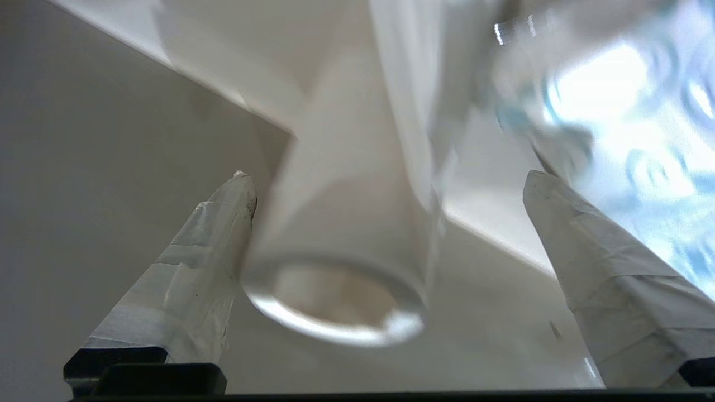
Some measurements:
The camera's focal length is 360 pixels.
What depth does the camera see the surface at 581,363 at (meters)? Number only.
0.237
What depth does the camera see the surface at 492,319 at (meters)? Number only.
0.218
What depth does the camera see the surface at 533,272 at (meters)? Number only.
0.252
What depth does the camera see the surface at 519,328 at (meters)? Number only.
0.223
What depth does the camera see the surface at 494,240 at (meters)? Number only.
0.244
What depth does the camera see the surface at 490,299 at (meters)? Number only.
0.223
